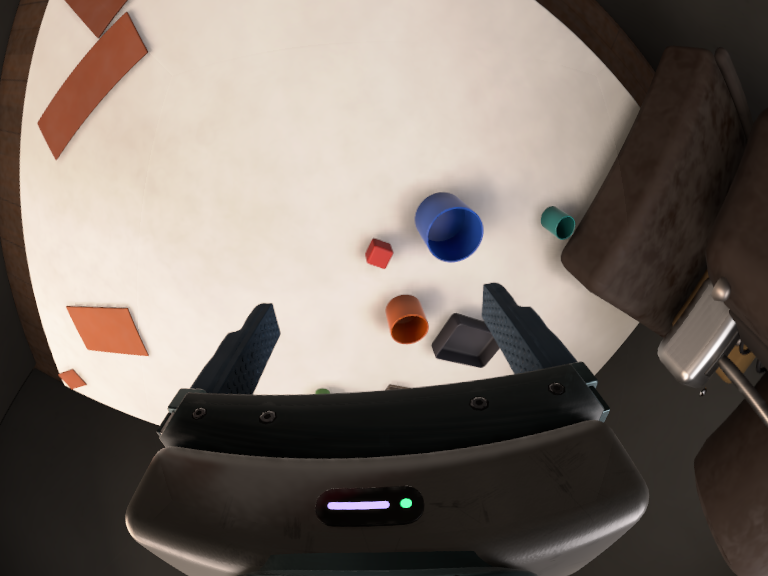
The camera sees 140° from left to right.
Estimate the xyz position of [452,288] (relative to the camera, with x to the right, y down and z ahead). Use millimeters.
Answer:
(132, 1, 595)

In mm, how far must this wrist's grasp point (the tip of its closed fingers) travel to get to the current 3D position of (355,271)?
387

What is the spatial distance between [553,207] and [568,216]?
4.3 cm

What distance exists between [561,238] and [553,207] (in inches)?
2.42

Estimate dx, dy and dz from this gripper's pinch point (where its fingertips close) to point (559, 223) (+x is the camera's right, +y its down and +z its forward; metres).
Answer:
(0.344, -0.137, 0.374)

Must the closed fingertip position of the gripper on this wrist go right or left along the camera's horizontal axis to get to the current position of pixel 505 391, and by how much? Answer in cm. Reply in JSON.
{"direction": "right", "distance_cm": 3.2}

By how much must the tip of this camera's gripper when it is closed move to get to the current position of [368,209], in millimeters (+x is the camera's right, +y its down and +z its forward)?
(-22, -136, 324)

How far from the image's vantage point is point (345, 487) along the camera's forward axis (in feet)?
0.163

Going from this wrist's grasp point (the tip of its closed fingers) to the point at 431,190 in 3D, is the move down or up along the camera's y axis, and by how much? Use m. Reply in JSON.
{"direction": "up", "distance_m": 0.168}

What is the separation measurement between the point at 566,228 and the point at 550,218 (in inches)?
1.80

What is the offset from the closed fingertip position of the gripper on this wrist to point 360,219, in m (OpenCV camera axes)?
(-0.035, -0.121, 0.331)

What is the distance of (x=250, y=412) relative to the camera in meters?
0.070

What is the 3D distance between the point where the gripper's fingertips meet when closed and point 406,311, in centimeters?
38.3

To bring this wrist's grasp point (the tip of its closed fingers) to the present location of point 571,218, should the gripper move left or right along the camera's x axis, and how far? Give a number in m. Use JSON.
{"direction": "right", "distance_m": 0.343}

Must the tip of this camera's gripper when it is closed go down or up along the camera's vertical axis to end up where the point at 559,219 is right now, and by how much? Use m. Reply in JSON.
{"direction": "up", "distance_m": 0.132}

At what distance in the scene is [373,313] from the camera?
60.1cm

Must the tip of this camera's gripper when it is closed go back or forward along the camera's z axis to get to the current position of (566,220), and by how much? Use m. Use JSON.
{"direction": "forward", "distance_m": 0.353}

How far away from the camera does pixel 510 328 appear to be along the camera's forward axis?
121mm

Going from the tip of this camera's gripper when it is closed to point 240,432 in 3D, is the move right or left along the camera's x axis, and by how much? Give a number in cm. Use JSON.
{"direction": "left", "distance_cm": 3.1}

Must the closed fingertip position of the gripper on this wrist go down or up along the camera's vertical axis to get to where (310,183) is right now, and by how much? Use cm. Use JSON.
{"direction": "up", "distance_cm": 17.0}
